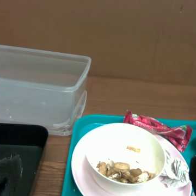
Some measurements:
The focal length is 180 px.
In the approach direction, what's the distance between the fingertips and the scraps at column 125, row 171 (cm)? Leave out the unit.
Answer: 10.9
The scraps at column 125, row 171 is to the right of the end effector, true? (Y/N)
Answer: Y
